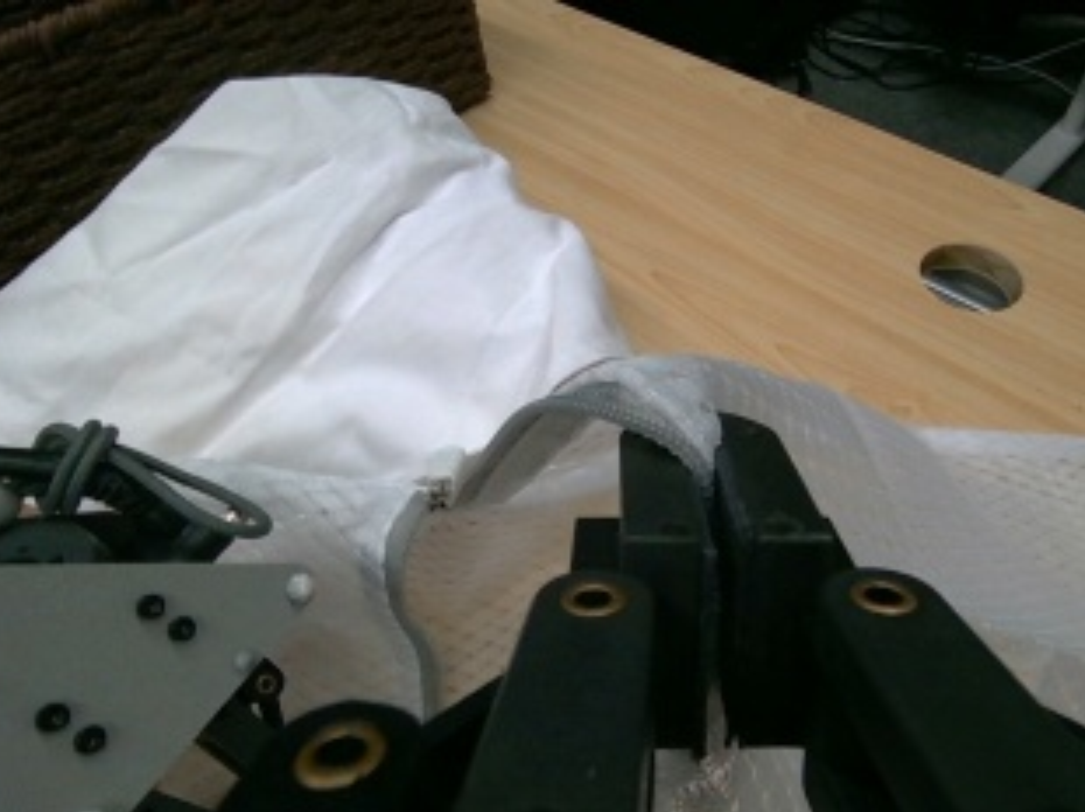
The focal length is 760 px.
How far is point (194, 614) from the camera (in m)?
0.136
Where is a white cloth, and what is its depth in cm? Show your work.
Pixel: (313, 299)
Endpoints: (54, 251), (604, 300)
Size in pixels = √((604 - 54)² + (300 - 251)²) = 552 px
Real size ≈ 22.5 cm
Distance from the camera = focal length · real size / size in pixels = 760 · 22.5 / 552 = 31.0 cm
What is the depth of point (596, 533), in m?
0.092
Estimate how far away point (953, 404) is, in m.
0.331
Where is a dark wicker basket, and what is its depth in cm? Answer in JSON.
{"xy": [40, 85], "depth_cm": 31.0}
